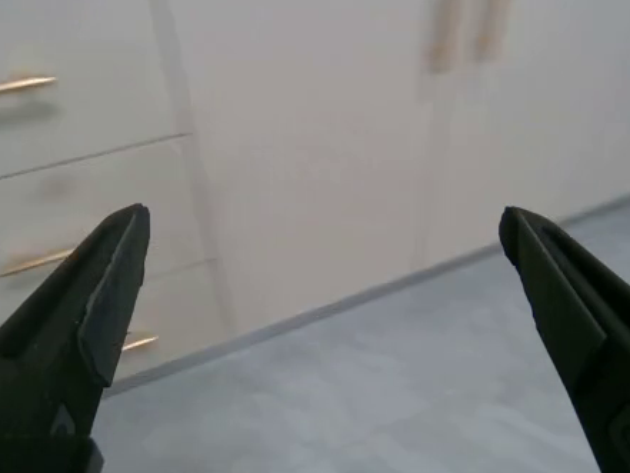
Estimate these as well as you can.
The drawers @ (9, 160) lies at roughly 51 centimetres from the camera.
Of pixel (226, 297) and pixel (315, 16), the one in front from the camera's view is pixel (315, 16).
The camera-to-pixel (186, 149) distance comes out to 61 centimetres.
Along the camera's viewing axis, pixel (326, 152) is 72 centimetres out.
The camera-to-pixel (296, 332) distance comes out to 101 centimetres.
